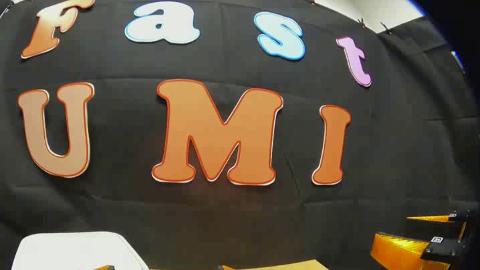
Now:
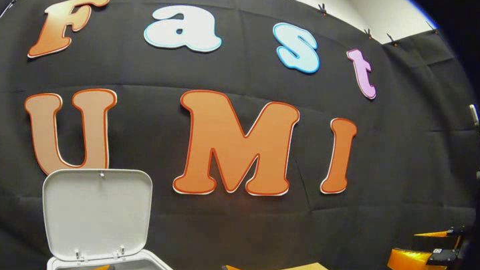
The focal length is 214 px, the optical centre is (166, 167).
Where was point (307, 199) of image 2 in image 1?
[297, 190]
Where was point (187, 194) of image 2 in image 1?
[167, 183]
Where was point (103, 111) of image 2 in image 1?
[82, 103]
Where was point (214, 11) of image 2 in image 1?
[194, 4]
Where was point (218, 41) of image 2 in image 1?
[196, 33]
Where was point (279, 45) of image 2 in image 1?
[261, 33]
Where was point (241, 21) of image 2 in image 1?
[221, 13]
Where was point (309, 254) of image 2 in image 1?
[303, 249]
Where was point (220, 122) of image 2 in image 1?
[198, 110]
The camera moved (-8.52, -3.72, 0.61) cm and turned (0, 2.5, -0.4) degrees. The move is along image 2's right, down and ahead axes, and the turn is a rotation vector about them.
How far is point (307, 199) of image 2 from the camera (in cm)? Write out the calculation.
Match in image 1: (297, 190)
Lens distortion: too large to triangulate
Estimated depth ≈ 62.3 cm
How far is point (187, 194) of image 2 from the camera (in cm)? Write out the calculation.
Match in image 1: (167, 183)
Lens distortion: small
Corrected for the turn = (167, 183) rotated by (0, -2.5, 0.4) degrees = (158, 183)
Shift in x = 158 - 187 = -29 px
Pixels from centre = 158 - 166 = -8 px
Depth = (focal length * move right - pixels from centre * move ahead) / shift = (214 * (-8.52) - (-8) * 0.61) / (-29) = (-1823.28 - (-4.88)) / (-29) = -1818.4 / (-29) = 62.7 cm
